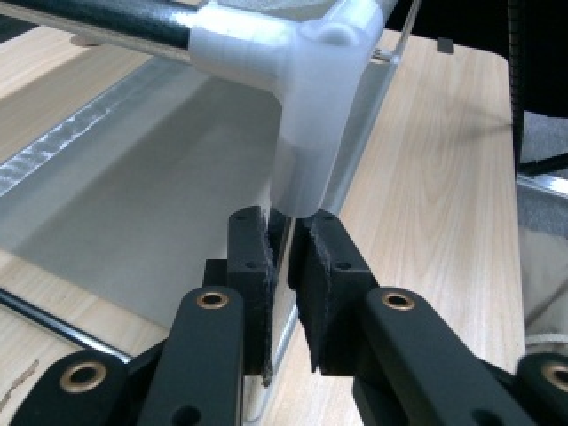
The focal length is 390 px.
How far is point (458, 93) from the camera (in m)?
0.453
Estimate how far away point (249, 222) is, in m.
0.098
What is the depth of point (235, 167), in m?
0.343
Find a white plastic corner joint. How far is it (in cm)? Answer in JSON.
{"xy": [300, 59], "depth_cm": 6.9}
